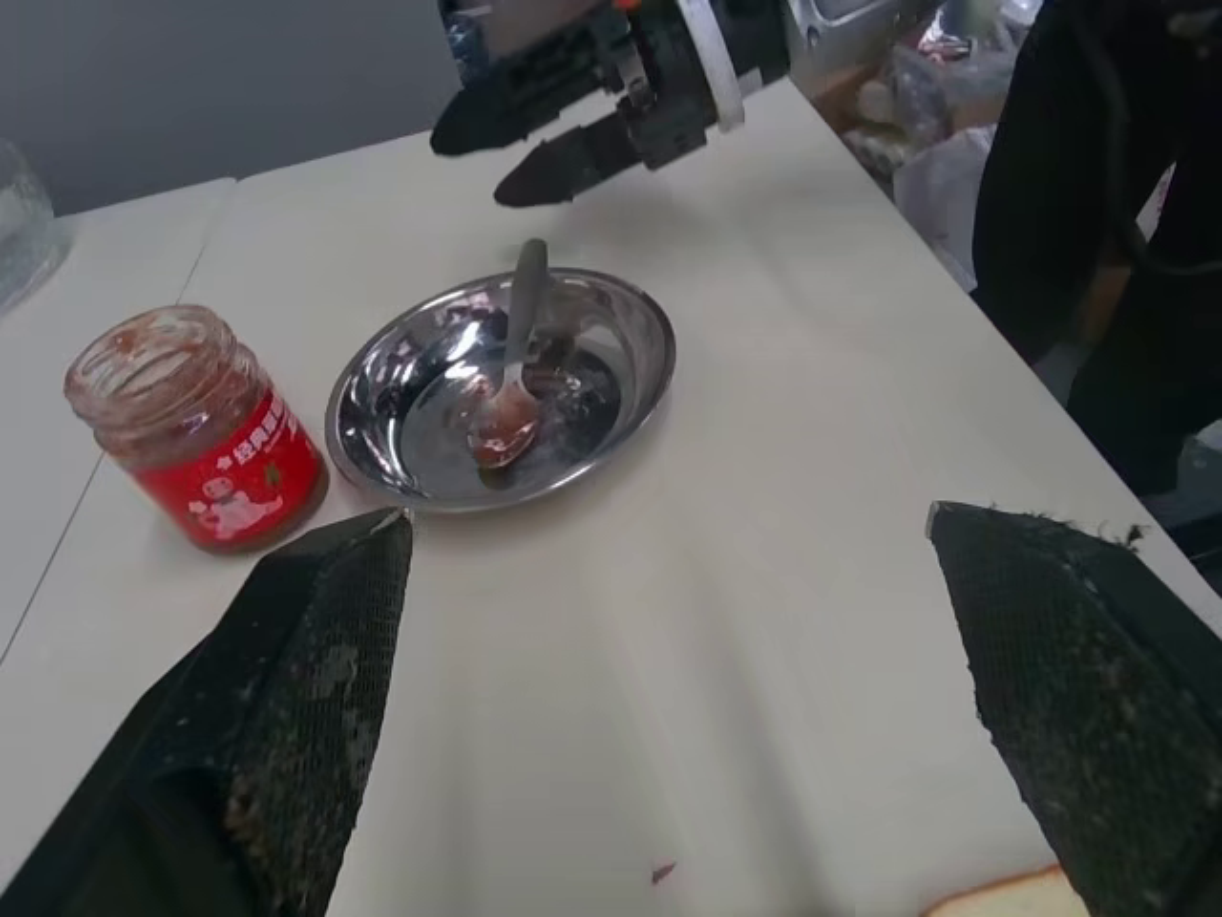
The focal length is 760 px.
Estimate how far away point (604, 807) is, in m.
0.20
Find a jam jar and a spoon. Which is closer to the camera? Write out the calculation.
Jam jar: pixel (180, 402), depth ≈ 24.1 cm
Spoon: pixel (503, 430), depth ≈ 29.7 cm
Compare the depths: 24.1 < 29.7
Answer: jam jar
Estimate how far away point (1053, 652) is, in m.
0.07
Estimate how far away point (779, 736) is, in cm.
20.3
